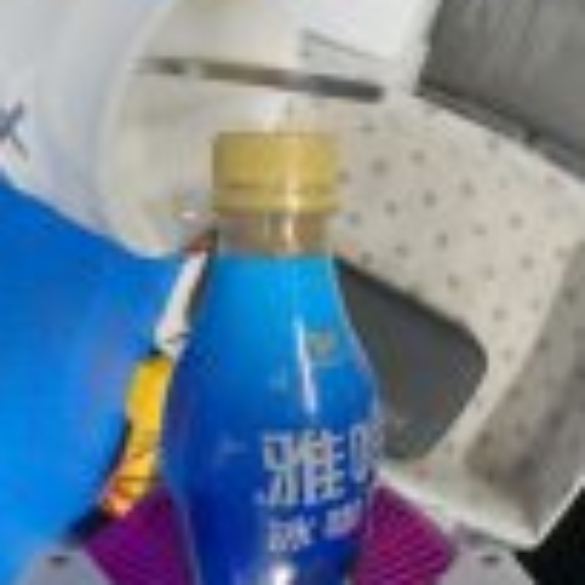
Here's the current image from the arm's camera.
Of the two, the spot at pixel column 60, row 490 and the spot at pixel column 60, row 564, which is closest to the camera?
the spot at pixel column 60, row 564

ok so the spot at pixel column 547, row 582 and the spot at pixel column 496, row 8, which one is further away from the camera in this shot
the spot at pixel column 547, row 582

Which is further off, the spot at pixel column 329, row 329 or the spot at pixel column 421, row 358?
the spot at pixel column 421, row 358

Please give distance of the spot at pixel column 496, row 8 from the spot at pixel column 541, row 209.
about 0.164 m

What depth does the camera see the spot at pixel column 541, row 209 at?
about 0.368 m

